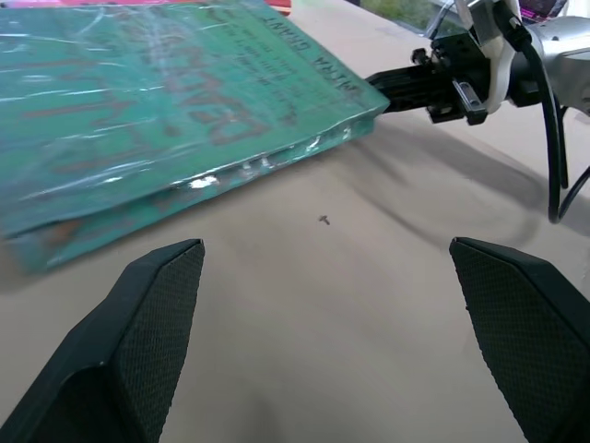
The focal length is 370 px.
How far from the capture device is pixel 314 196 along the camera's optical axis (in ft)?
0.73

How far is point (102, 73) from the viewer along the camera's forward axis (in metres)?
0.22

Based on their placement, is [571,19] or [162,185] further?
[571,19]

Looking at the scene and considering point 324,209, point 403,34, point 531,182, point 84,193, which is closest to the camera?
point 84,193

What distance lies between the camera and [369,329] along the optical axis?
160 mm

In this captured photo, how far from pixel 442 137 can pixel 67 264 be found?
29.5cm

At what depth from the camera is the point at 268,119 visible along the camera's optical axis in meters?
0.22

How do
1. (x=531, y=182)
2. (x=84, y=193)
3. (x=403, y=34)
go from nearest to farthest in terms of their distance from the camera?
(x=84, y=193)
(x=531, y=182)
(x=403, y=34)

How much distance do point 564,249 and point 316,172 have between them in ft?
0.58

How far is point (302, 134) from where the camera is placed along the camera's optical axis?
22.1cm

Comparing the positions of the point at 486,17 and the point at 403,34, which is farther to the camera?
the point at 403,34

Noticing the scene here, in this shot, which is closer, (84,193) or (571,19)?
(84,193)

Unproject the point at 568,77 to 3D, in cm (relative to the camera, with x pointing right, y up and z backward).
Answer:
(18.7, 9.9, -24.5)

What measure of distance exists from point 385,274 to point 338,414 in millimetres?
82

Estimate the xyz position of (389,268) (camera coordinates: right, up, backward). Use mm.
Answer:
(50, -24, -193)

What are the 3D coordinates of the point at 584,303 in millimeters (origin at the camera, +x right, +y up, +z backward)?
(53, -15, -65)

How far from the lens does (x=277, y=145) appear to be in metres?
0.21

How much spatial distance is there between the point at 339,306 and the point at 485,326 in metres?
0.09

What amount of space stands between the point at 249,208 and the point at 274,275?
0.05 metres

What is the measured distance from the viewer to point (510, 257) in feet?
0.26

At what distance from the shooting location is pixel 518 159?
32.5 cm

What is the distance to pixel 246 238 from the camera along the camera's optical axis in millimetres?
183

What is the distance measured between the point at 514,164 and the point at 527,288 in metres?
0.29
